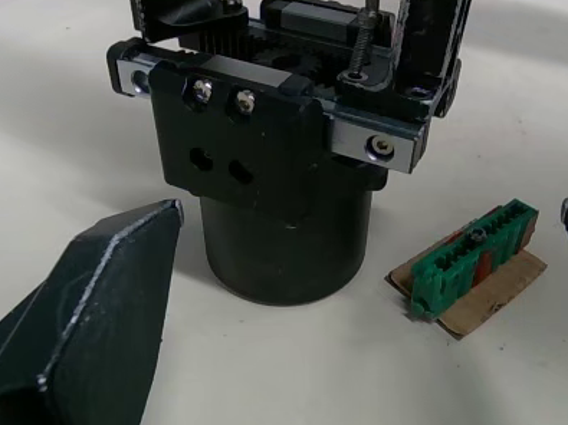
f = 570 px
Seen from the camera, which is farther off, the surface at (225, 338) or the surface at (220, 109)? The surface at (225, 338) is the more distant one.
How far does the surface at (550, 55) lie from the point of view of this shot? Its depth is about 278 mm.
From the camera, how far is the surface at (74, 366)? Estimated at 64 mm.
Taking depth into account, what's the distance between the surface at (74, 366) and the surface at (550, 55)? Best guess: 285 mm.
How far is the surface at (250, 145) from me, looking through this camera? 110 mm.
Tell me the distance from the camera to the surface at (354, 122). About 108 mm.
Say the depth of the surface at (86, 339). Depth: 67 mm.
